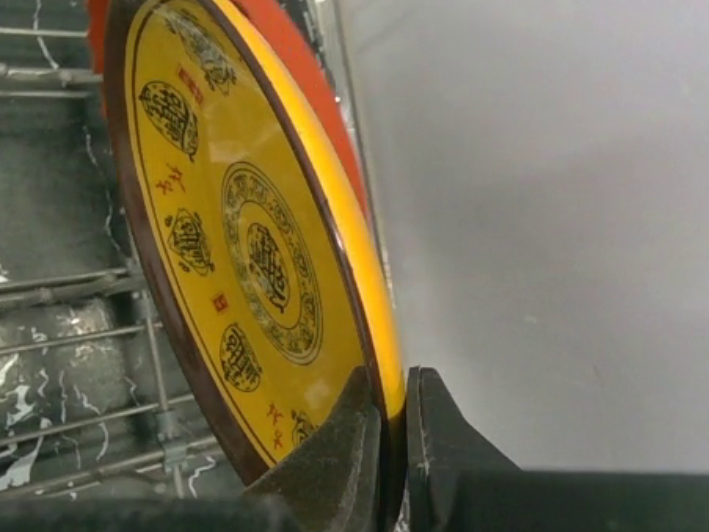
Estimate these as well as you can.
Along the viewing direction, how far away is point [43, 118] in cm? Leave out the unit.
36.8
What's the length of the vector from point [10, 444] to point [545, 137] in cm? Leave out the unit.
30.6
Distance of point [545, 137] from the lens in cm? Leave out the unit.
34.6
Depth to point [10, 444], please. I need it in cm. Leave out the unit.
33.8
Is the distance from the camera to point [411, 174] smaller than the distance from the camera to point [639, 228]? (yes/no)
No.
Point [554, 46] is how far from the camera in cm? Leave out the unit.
33.0
